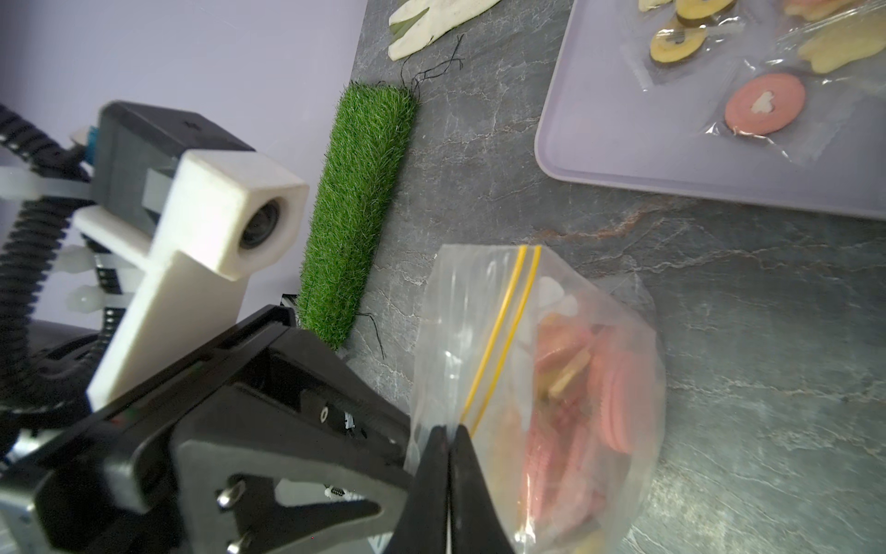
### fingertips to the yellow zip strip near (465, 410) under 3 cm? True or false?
true

